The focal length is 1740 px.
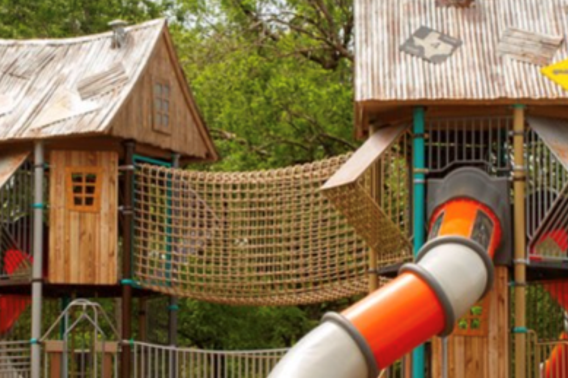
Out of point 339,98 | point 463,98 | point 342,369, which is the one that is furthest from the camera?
point 339,98

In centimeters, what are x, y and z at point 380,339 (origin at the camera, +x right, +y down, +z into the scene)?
(90, 141, 1640)

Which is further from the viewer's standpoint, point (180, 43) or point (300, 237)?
point (180, 43)

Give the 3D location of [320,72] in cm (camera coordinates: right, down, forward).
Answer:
(73, -234, 3490)

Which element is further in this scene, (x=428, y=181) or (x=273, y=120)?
(x=273, y=120)

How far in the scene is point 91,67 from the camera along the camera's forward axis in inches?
858

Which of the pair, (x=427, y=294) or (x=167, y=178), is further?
(x=167, y=178)

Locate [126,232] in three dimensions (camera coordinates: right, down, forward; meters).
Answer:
(-1.92, 0.53, 21.10)

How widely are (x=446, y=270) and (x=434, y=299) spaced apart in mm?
532

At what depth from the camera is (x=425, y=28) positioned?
795 inches

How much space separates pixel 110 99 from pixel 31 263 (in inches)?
86.8

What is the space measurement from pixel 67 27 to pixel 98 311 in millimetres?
15382

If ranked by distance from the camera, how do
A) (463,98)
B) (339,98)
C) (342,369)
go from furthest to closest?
(339,98) → (463,98) → (342,369)

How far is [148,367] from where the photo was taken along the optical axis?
20893 millimetres

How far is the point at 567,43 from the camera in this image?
781 inches

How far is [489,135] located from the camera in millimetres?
19820

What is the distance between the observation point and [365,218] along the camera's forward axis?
1942cm

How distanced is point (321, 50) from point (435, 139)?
1495cm

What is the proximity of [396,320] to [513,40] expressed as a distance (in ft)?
15.3

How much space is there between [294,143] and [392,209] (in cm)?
1385

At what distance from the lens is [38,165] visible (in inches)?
803

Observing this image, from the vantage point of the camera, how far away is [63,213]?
20.7 meters

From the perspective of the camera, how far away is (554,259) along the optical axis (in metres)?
19.4
